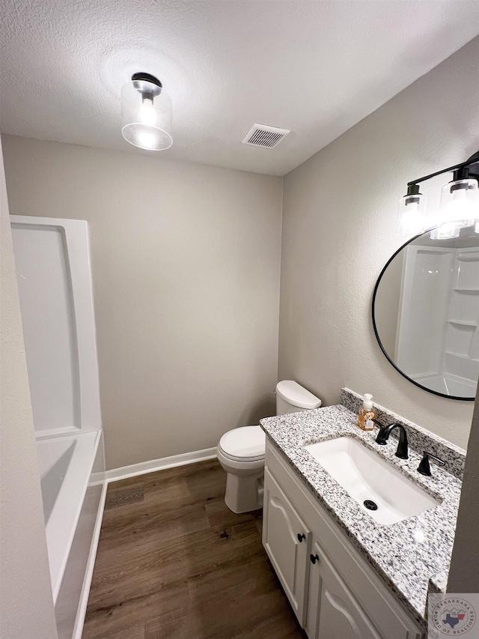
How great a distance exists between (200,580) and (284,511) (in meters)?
0.68

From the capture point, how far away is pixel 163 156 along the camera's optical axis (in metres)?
1.95

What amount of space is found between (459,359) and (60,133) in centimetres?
247

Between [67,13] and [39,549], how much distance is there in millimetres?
1684

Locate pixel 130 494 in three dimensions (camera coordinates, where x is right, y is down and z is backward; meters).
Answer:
(-0.82, 1.32, -2.01)

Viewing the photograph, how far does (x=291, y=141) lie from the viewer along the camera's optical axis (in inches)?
67.4

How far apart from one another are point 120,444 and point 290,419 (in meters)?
1.46

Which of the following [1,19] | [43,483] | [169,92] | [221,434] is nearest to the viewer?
[1,19]

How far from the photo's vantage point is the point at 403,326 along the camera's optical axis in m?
1.32

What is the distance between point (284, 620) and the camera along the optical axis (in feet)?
4.20

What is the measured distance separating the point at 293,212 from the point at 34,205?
6.01ft

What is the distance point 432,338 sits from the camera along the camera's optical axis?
120 centimetres

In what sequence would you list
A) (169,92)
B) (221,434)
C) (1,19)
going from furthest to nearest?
(221,434), (169,92), (1,19)

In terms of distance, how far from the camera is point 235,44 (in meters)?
1.06

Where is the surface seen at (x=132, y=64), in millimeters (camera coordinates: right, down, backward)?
(-466, -1104, -1156)

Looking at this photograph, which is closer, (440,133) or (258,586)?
(440,133)

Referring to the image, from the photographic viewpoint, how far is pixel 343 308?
1.68m

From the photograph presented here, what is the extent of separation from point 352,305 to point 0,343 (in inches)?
62.6

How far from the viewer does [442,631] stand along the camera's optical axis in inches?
20.6

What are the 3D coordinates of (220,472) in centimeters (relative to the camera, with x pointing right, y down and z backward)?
(-16, 129, -225)

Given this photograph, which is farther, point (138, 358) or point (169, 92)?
point (138, 358)

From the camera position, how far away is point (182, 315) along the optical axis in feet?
7.11

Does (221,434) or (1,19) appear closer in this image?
(1,19)
